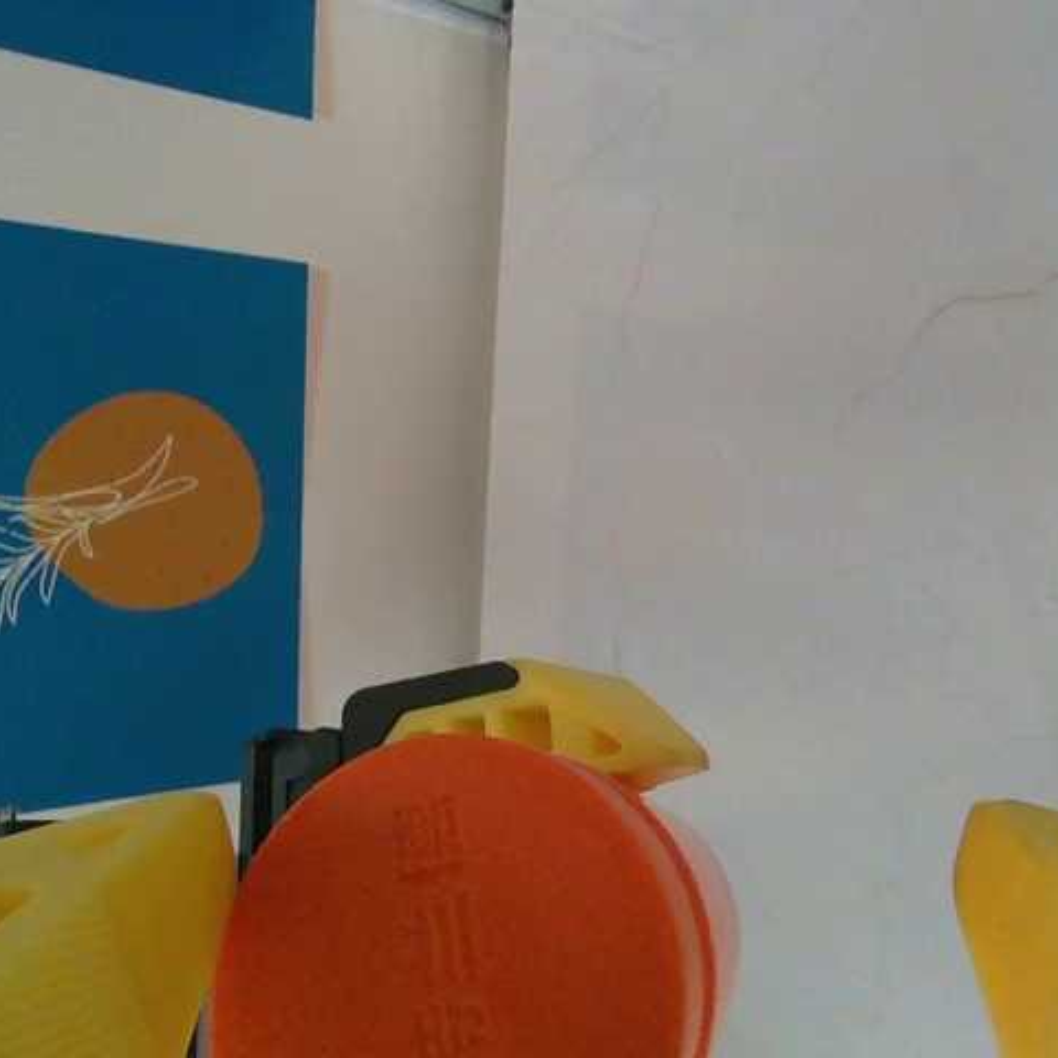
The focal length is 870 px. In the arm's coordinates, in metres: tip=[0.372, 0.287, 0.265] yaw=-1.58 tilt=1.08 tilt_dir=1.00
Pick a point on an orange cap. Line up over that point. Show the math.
Orange cap: at (477, 898)
Going straight down, the gripper lands at: (594, 838)
Gap right in the image ≈ 0.003 m
Gap up in the image ≈ -0.002 m
Image right, in the arm's axes = (cos(yaw), sin(yaw)) = (cos(-1.58), sin(-1.58)) = (-0.009, -1.000)
Image up, in the arm's axes = (-sin(yaw), cos(yaw)) = (1.000, -0.009)
Move = gap right × image right + gap up × image up = 0.003 × (-0.009, -1.000) + (-0.002) × (1.000, -0.009) = (-0.002, -0.003) m
Target = tip + move = (0.372, 0.287) + (-0.002, -0.003) = (0.370, 0.284) m
Length of the move = √((-0.002)² + (-0.003)²) = 0.004 m
Lined up before the move (within 0.02 m)? 0.004 < 0.02, so yes
